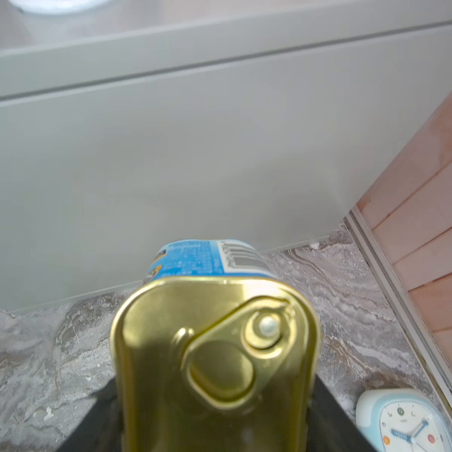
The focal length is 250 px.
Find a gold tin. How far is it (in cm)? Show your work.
Pixel: (215, 341)
Edge pixels: (115, 364), (316, 364)
Size in the image = 316 - 115 = 201 px
Physical size ≈ 5.1 cm
Depth = focal length × physical size / size in the image = 250 × 5.1 / 201 = 6.3 cm
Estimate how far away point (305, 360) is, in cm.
6.5
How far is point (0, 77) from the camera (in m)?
0.12
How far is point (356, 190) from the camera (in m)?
0.32
